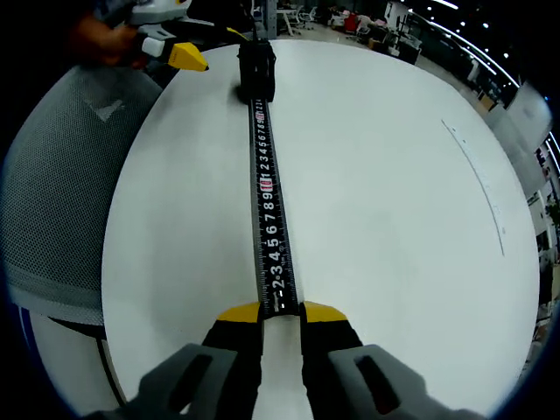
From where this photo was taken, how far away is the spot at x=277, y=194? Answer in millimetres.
Looks like 152mm.
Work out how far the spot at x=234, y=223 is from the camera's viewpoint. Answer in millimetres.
Roughly 153mm.
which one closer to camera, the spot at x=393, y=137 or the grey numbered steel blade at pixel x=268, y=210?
The grey numbered steel blade at pixel x=268, y=210.
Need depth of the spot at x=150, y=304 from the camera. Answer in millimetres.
Estimated at 121mm.
